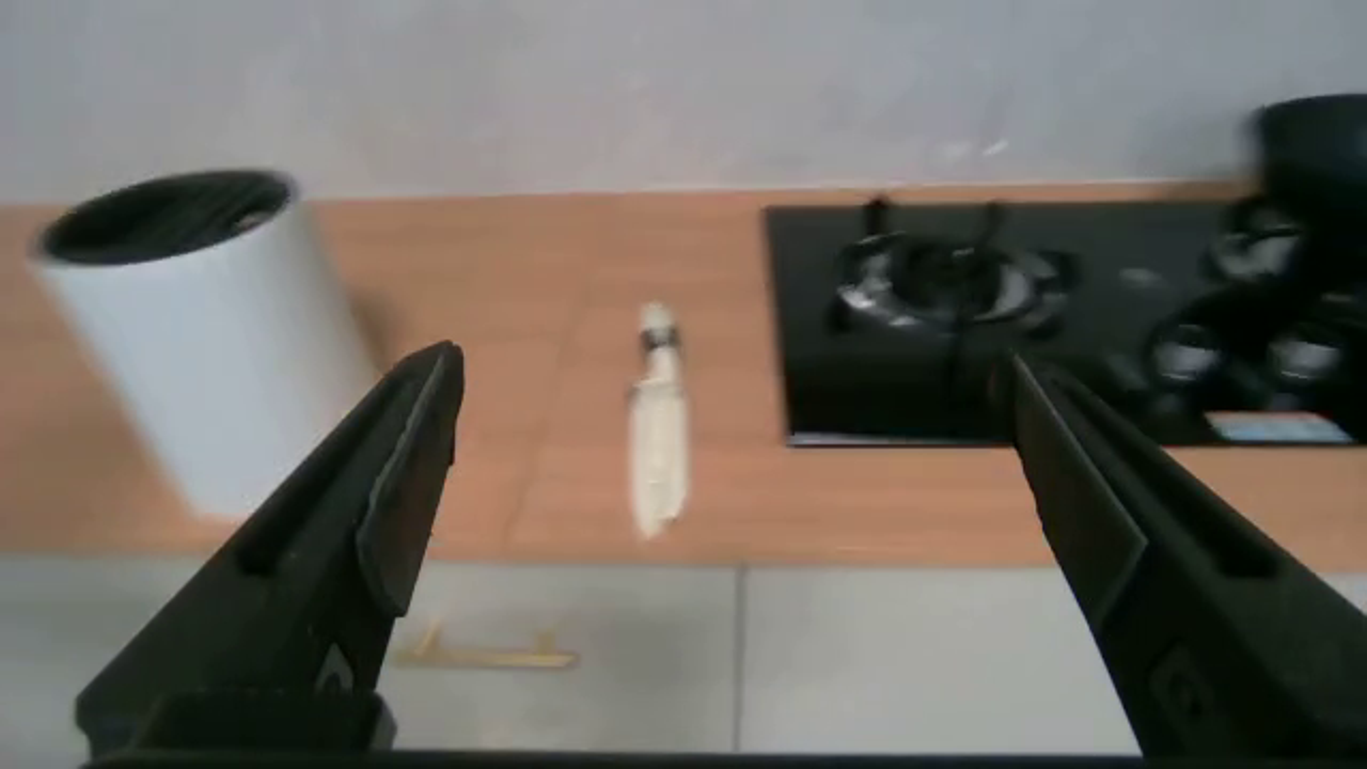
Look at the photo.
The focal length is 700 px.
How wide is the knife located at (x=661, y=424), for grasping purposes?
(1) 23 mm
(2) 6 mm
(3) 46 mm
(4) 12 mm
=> 3
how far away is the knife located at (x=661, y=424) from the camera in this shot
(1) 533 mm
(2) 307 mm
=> 1
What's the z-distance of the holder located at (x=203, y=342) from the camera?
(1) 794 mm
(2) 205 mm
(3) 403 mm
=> 3
